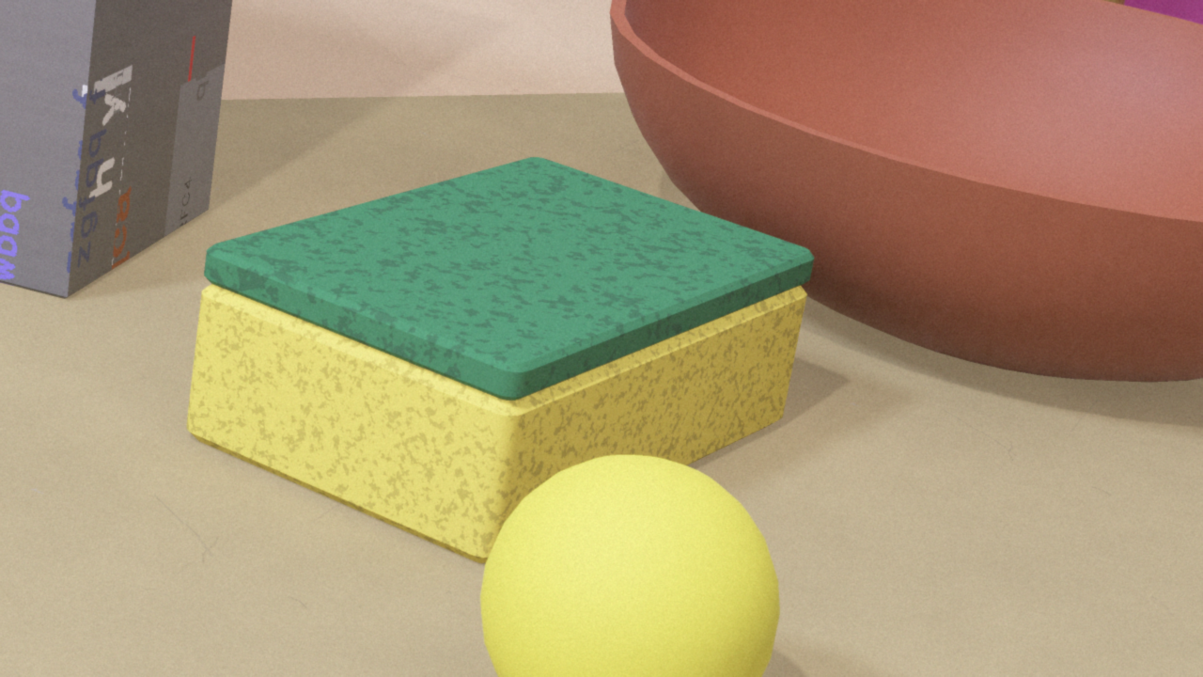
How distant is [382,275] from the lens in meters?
0.419

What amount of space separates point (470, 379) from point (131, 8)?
0.122 m

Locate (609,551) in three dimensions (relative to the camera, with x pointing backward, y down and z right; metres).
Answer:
(-0.336, 0.027, 0.001)

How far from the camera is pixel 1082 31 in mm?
631

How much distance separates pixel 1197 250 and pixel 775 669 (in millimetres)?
128

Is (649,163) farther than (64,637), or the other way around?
(649,163)

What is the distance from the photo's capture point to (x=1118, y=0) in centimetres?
157.4

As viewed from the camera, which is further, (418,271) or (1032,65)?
(1032,65)

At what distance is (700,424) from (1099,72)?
22.1 centimetres

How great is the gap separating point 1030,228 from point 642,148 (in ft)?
0.603

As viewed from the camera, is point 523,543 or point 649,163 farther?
point 649,163

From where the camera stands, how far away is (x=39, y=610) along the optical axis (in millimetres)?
368

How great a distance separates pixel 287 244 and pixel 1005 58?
0.258 meters

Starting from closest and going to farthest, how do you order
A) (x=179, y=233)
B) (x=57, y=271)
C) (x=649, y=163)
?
(x=57, y=271)
(x=179, y=233)
(x=649, y=163)

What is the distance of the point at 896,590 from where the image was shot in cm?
42.0

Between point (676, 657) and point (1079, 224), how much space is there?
0.159m

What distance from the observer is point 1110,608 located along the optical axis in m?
0.427

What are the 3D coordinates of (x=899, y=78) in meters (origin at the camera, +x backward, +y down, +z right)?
(-0.627, -0.061, 0.070)

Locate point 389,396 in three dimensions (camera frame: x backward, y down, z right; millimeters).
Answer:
(-405, 9, -32)

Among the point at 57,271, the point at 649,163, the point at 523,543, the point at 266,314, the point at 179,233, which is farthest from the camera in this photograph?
the point at 649,163

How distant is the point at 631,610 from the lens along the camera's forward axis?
33.4 cm

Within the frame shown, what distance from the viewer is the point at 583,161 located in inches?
24.27

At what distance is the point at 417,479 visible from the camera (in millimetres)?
405
